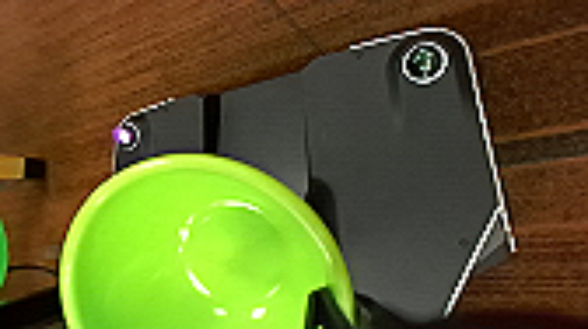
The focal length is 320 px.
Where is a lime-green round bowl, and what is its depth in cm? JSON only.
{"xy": [215, 260], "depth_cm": 16.6}
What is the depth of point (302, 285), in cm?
15.2
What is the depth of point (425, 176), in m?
0.40
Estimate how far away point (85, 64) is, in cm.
101.1
